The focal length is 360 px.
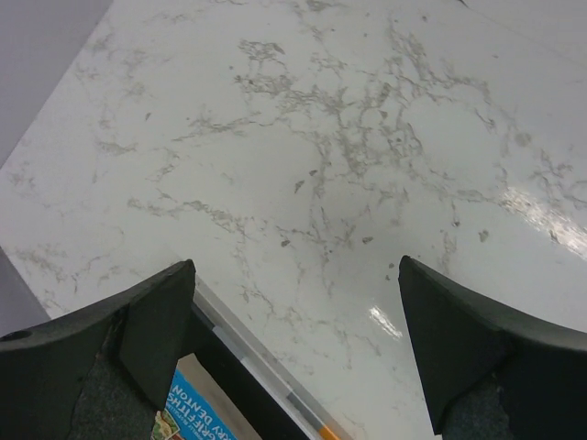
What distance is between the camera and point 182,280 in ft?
0.44

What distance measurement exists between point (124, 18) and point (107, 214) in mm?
270

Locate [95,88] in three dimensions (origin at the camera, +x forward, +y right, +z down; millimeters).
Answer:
(491, -280, -183)

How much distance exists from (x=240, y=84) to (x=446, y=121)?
23.1 cm

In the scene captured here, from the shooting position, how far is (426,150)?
1.131 ft

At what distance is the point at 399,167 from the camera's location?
35.1 centimetres

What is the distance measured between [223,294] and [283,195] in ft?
0.42

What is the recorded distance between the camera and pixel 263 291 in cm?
38.1

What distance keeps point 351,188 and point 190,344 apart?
230mm

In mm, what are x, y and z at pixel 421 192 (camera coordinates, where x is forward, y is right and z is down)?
(342, 117, -27)

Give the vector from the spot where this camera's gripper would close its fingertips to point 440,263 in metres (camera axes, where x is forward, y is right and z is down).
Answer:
(0.181, 0.132, 0.020)

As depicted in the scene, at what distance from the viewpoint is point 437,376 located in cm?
10.7

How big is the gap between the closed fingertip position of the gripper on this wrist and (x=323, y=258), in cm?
21.8

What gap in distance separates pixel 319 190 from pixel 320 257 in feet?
0.23

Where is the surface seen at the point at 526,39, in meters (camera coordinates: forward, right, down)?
(0.327, 0.210, -0.167)

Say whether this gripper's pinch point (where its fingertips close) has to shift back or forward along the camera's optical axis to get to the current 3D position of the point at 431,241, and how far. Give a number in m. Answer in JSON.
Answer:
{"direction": "forward", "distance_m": 0.185}

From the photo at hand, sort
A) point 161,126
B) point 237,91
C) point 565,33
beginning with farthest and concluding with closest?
point 161,126 → point 237,91 → point 565,33

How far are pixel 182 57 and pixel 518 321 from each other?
1.559 feet

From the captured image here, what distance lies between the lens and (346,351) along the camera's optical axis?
1.141ft

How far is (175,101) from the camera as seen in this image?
1.460ft

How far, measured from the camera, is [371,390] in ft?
1.10

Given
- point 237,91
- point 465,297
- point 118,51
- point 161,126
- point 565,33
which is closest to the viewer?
point 465,297

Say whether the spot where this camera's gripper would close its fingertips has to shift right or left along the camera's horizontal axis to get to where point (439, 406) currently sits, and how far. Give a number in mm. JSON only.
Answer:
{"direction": "right", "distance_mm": 44}

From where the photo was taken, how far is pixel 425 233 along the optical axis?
0.34 meters

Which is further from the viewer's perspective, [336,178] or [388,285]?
[336,178]

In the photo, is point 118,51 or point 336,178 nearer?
point 336,178

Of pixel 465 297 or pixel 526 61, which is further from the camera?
pixel 526 61
